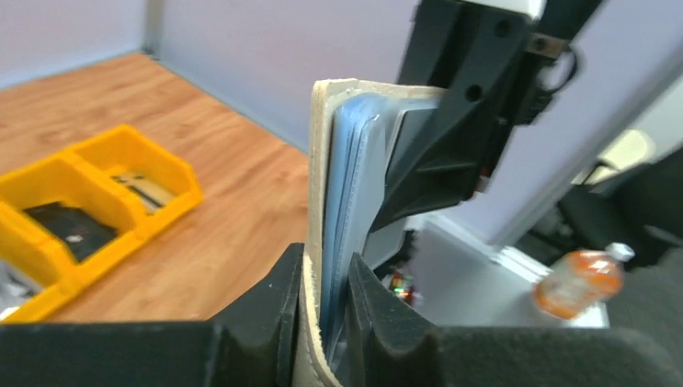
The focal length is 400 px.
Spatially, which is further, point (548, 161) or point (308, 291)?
point (548, 161)

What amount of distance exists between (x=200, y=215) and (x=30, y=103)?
15.50 inches

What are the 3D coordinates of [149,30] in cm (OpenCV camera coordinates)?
(-49.3, -41.7, 100.6)

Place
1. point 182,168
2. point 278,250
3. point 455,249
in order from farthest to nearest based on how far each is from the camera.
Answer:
1. point 455,249
2. point 278,250
3. point 182,168

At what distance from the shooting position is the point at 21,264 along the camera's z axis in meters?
0.494

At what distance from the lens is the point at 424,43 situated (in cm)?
20.3

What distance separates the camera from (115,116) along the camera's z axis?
30.91 inches

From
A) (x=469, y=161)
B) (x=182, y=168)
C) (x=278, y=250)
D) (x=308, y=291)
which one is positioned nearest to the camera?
(x=308, y=291)

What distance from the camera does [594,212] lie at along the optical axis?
2.338 m

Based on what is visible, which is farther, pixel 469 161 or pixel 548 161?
pixel 548 161

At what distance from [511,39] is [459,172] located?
68 millimetres

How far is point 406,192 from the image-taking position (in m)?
0.189

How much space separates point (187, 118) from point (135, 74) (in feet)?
0.597

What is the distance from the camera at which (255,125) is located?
0.948 metres

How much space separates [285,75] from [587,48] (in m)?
0.615

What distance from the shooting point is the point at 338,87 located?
0.447 ft

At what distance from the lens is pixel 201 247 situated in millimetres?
643

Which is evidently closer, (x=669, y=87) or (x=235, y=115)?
(x=669, y=87)

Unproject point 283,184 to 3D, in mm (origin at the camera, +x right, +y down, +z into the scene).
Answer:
(-122, -19, 835)

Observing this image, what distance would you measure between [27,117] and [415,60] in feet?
2.568

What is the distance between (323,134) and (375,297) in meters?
0.054

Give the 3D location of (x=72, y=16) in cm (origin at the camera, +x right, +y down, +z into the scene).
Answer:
(-55.0, -36.2, 79.5)

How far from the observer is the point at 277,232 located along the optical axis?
73.3 cm
